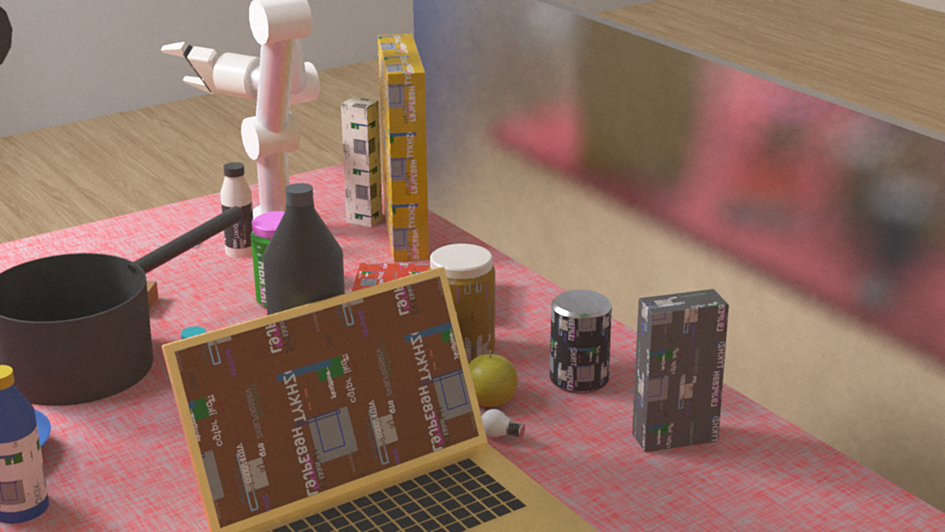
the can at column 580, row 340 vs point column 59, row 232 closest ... The can at column 580, row 340.
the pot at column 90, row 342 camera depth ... 5.6 ft.
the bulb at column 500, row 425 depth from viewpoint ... 5.4 ft.
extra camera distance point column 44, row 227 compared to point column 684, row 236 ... 7.3 ft.
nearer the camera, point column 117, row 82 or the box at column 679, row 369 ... The box at column 679, row 369.
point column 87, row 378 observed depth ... 5.6 ft.
